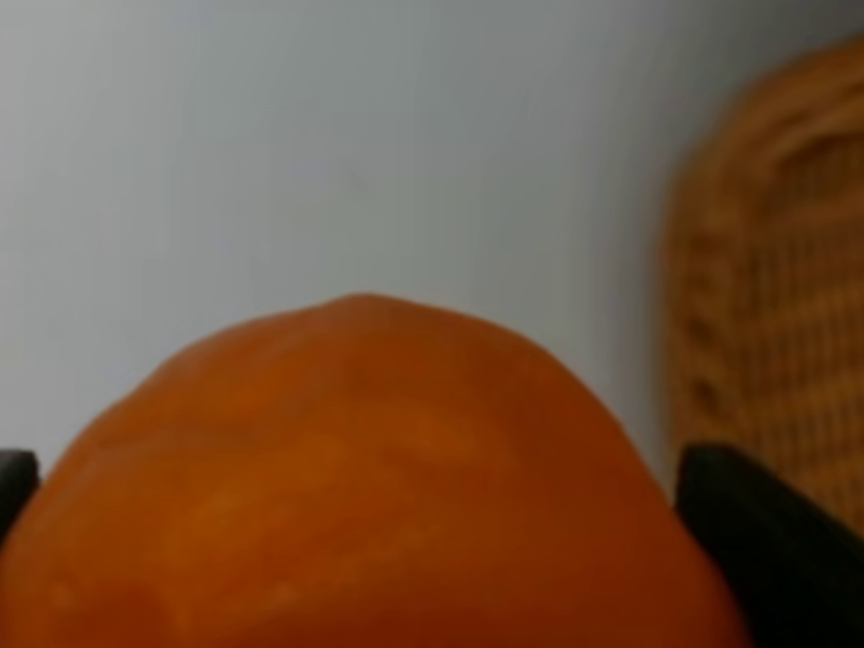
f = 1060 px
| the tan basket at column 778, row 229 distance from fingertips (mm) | 180 |
